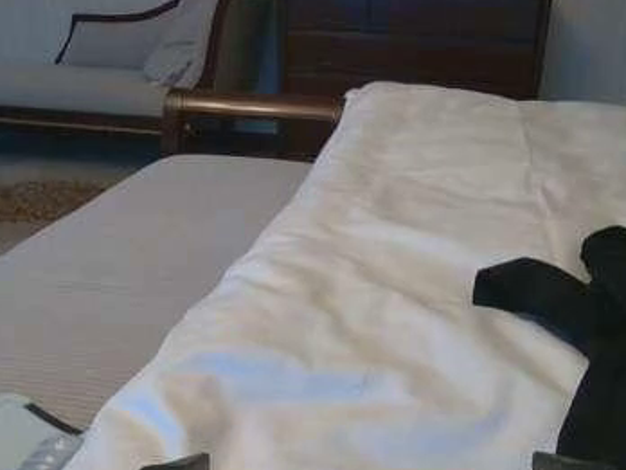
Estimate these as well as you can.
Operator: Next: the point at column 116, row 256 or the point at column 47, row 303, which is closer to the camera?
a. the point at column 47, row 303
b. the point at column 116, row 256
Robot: a. the point at column 47, row 303
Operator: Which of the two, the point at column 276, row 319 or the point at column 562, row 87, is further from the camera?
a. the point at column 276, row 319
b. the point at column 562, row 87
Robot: b. the point at column 562, row 87
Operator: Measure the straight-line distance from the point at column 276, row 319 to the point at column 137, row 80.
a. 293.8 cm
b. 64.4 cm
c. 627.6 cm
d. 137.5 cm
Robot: a. 293.8 cm
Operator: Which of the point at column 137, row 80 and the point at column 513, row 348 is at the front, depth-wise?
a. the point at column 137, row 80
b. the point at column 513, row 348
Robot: b. the point at column 513, row 348
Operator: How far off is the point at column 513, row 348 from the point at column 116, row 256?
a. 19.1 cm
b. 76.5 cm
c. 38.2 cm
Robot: b. 76.5 cm
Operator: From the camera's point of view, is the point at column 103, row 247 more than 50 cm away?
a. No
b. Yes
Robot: b. Yes
